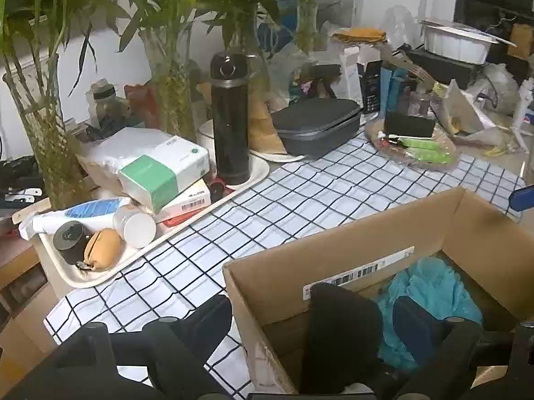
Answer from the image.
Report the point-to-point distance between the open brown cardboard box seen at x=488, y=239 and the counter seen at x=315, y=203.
12.7 in
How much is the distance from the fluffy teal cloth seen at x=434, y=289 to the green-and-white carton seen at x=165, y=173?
16.2 in
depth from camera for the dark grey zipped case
25.9 in
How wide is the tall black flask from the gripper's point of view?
2.4 in
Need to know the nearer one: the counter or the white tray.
The white tray
